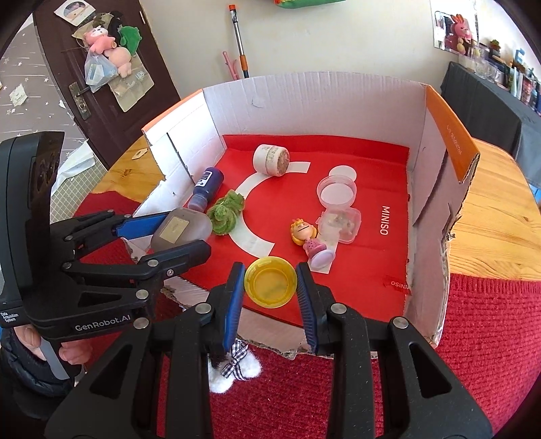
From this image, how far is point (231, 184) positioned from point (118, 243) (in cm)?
19.3

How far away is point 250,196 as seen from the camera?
237 mm

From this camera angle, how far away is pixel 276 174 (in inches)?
9.28

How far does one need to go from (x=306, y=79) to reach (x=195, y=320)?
0.768 ft

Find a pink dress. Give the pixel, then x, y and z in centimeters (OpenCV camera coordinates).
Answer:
(309, 238), at (3.4, 1.9, 17.2)

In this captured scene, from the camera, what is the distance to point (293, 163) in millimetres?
257

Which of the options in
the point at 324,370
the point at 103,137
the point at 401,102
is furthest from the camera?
the point at 103,137

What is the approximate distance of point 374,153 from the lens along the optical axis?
0.217 meters

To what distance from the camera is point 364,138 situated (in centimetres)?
21.1

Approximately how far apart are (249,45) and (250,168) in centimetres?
112.9

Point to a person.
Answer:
[69, 355]

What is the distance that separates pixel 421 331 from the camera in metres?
0.083

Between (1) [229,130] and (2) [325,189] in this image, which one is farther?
(1) [229,130]

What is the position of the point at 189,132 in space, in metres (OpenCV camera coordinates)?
(-0.103, -0.108, 0.241)

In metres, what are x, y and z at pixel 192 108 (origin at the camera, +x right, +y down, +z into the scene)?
(-0.100, -0.139, 0.233)

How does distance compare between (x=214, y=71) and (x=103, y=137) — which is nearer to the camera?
(x=103, y=137)

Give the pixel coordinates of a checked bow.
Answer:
(235, 366)

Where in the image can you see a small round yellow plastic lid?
[271,286]

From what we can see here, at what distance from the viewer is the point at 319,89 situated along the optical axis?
19.4 centimetres

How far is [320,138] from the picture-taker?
0.236 m

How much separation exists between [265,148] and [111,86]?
1336 mm
